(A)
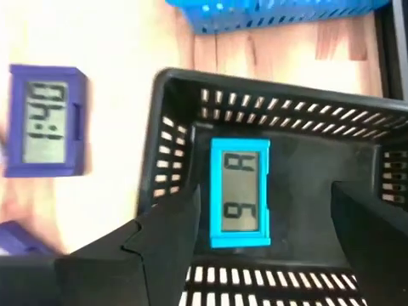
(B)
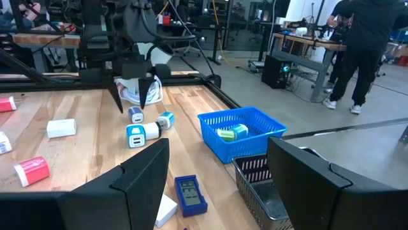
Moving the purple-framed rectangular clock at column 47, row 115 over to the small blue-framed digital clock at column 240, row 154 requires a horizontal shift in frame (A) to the right.
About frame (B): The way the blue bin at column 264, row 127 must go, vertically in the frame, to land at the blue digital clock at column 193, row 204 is down.
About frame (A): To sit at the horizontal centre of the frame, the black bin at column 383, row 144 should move left.
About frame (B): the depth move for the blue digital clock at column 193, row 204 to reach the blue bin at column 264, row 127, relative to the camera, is farther
